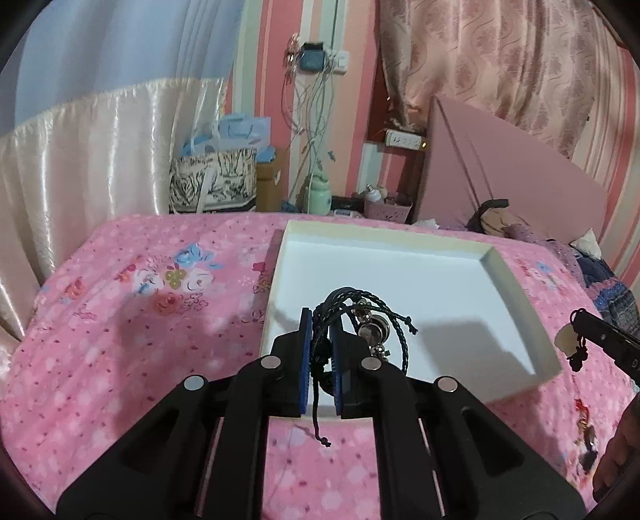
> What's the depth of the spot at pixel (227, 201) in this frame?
~57.5 cm
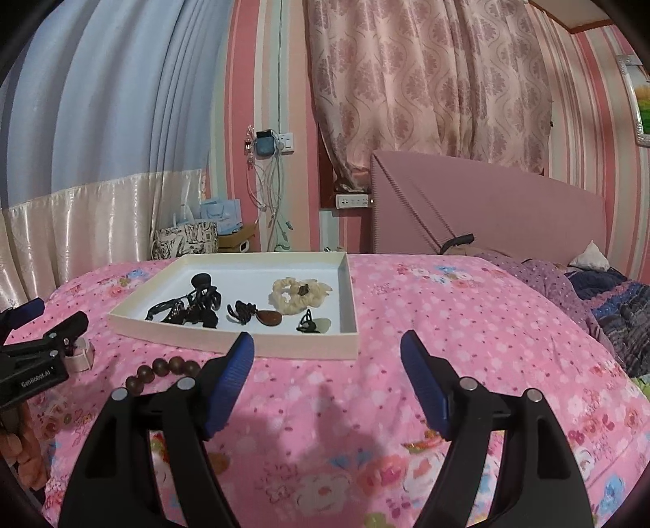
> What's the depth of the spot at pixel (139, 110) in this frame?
~47.4 cm
